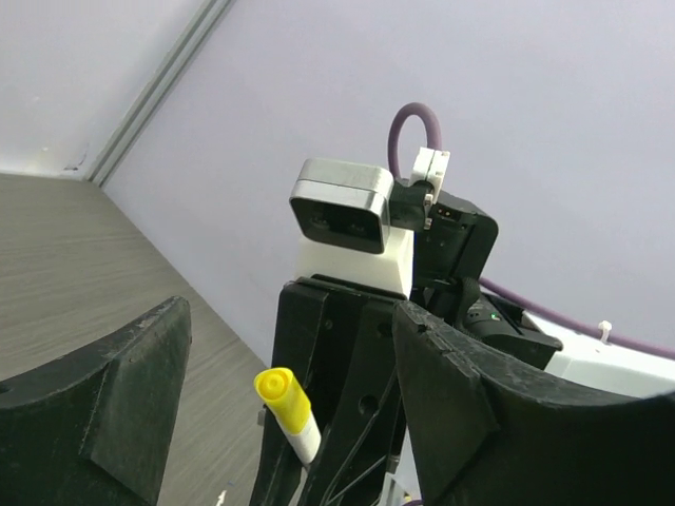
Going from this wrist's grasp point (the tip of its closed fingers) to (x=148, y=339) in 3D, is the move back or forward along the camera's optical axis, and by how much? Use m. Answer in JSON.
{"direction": "back", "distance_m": 0.048}

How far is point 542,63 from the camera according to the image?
2.200ft

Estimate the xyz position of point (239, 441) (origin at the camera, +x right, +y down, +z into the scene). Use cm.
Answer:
(-12.6, 24.2, 57.3)

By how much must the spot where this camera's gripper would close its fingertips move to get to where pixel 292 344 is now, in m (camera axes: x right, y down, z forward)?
(-0.005, 0.023, 0.061)

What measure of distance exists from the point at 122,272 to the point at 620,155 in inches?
28.82

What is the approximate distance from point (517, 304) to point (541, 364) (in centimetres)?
7.2

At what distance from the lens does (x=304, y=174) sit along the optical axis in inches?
8.00

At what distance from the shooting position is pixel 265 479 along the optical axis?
18.3 centimetres

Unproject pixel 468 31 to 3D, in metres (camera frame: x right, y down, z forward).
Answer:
(0.192, -0.328, 0.689)

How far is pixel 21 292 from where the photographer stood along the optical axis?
49.3cm

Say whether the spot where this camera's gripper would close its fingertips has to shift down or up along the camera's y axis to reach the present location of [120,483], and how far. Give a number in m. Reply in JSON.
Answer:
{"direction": "down", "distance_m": 0.027}

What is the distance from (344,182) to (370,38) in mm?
608

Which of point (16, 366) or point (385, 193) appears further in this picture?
point (16, 366)

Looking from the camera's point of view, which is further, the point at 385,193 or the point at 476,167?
the point at 476,167

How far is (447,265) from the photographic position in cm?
28.0

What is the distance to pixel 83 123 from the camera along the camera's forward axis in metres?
0.731

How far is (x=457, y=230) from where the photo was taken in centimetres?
27.3

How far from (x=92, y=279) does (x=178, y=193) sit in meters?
0.260

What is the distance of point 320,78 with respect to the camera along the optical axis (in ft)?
2.437

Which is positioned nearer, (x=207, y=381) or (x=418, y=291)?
(x=418, y=291)

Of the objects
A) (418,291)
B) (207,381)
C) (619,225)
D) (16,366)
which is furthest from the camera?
(619,225)

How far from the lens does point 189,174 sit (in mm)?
804

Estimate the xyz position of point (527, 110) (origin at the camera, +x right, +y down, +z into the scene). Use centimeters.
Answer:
(27.2, -20.5, 67.8)

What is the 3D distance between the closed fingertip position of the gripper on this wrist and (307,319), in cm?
6.1

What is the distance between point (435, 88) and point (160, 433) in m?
0.690

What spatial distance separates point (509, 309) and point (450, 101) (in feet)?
1.489

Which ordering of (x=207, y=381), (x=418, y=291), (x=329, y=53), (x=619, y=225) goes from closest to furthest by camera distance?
(x=418, y=291) → (x=207, y=381) → (x=619, y=225) → (x=329, y=53)
